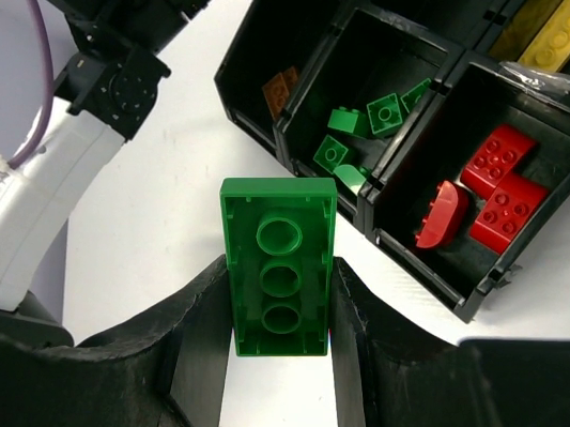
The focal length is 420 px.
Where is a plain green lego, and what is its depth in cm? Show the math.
Pixel: (278, 220)
Edge pixels: (228, 267), (331, 266)
Apparent span = √((331 - 228)² + (267 - 266)²) = 103 px
Real span ≈ 3.1 cm
Distance = focal length · real span / apparent span = 420 · 3.1 / 103 = 12.6 cm
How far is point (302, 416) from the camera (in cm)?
46.2
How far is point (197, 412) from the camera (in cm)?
9.0
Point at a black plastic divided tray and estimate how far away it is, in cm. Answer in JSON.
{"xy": [364, 34], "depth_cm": 39.7}
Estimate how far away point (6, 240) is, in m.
0.334
